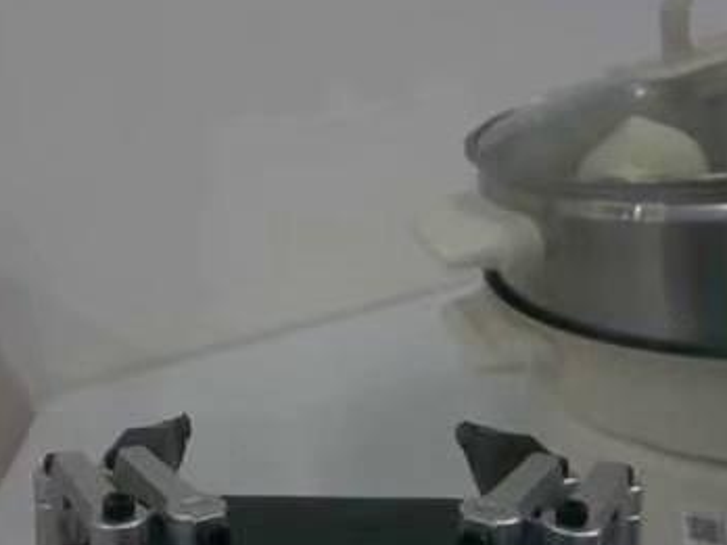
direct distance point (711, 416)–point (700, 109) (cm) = 24.9
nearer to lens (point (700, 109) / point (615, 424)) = point (615, 424)
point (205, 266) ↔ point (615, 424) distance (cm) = 47.7
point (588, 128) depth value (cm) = 46.6
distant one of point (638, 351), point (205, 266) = point (205, 266)
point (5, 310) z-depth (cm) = 70.0
